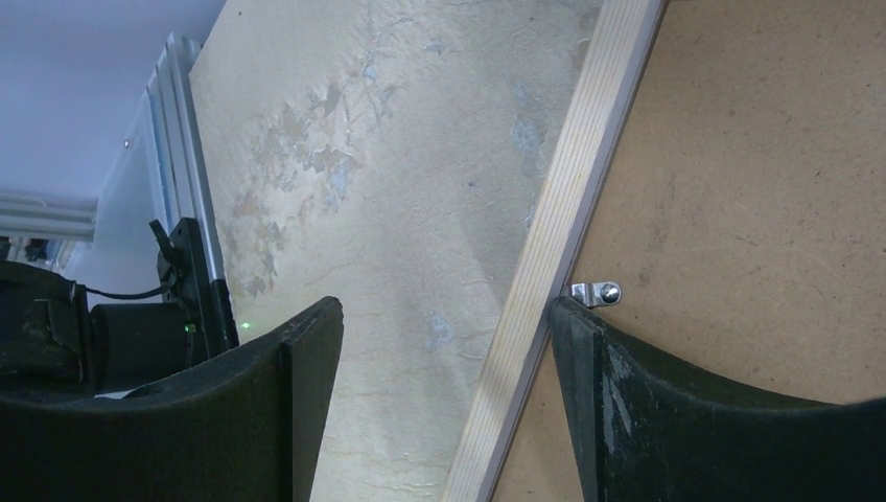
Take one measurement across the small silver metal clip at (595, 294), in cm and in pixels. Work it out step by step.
Actual size ≈ 1.6 cm
Edge pixels: (571, 296), (621, 293)
Size in pixels = √((621 - 571)² + (296 - 293)²) = 50 px
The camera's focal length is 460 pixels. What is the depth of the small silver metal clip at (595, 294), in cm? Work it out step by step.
Distance = focal length · actual size / size in pixels = 460 · 1.6 / 50 = 14.7 cm
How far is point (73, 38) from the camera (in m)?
0.41
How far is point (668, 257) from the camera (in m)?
0.13
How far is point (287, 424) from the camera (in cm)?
9.9
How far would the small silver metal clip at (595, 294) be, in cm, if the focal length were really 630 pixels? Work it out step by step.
Distance = focal length · actual size / size in pixels = 630 · 1.6 / 50 = 20.2 cm
